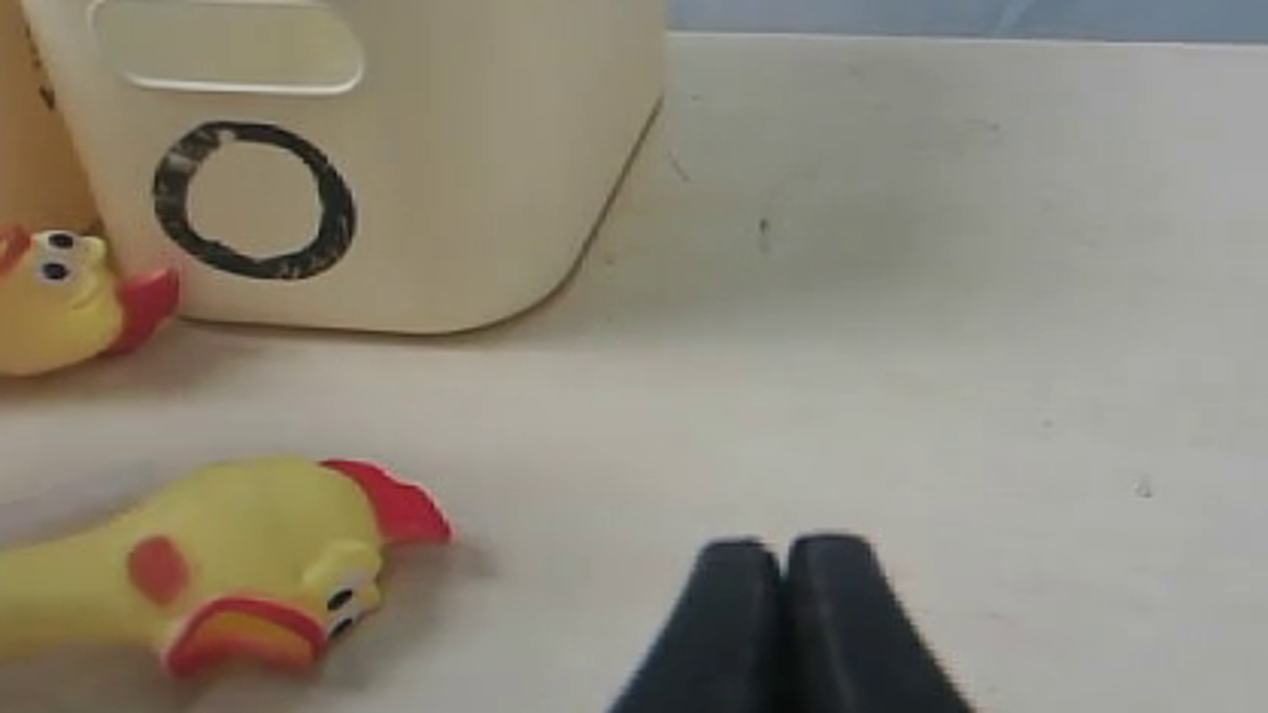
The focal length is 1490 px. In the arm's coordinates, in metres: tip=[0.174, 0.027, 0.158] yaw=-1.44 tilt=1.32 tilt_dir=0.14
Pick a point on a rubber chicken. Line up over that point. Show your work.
Rubber chicken: at (10, 301)
Going straight down, the gripper lands: below the picture
Gap right in the picture ≈ -0.229 m
Gap up in the picture ≈ 0.278 m
Picture right, in the arm's axes = (cos(yaw), sin(yaw)) = (cos(-1.44), sin(-1.44)) = (0.130, -0.991)
Picture up, in the arm's axes = (-sin(yaw), cos(yaw)) = (0.991, 0.130)
Move = gap right × picture right + gap up × picture up = -0.229 × (0.130, -0.991) + 0.278 × (0.991, 0.130) = (0.246, 0.263) m
Target = tip + move = (0.174, 0.027) + (0.246, 0.263) = (0.420, 0.290) m
Length of the move = √(0.246² + 0.263²) = 0.360 m
Lined up already (within 0.02 m)? 0.360 ≥ 0.02, so no
